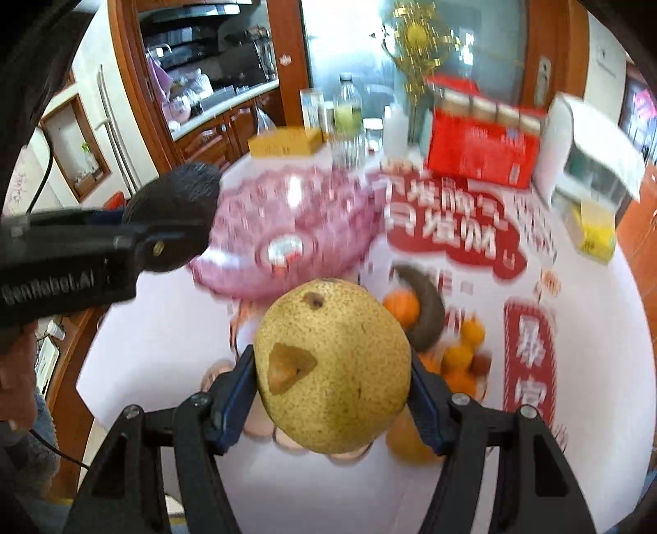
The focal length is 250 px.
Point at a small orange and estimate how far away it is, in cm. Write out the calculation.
Pixel: (402, 303)
Edges: (392, 291), (417, 320)
Size in pixels = sqrt((417 - 392)^2 + (320 - 291)^2) = 38 px
True size: about 4.3 cm
Depth = focal length * true size / size in pixels = 250 * 4.3 / 38 = 28.3 cm
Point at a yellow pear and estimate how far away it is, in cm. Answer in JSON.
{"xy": [331, 353], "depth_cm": 7.8}
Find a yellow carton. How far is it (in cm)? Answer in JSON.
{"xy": [281, 141], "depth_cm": 55.6}
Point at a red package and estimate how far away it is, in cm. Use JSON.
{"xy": [468, 147], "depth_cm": 41.1}
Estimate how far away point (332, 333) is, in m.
0.080
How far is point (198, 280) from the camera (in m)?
0.267
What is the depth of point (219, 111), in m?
1.194
